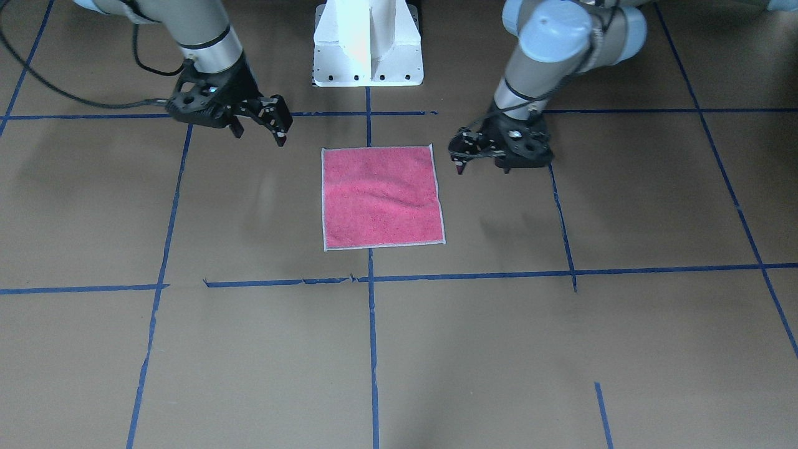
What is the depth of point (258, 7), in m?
1.12
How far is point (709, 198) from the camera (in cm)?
94.1
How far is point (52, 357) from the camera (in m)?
0.75
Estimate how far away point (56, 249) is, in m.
0.83
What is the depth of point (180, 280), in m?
0.82
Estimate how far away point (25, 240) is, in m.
0.84
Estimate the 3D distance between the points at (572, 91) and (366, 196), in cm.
58.2
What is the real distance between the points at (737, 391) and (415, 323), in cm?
59.5
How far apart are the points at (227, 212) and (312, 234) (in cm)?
17.9
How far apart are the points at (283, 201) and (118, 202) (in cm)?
33.2
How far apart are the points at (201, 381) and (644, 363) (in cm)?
79.5
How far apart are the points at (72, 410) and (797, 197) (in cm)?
150.7
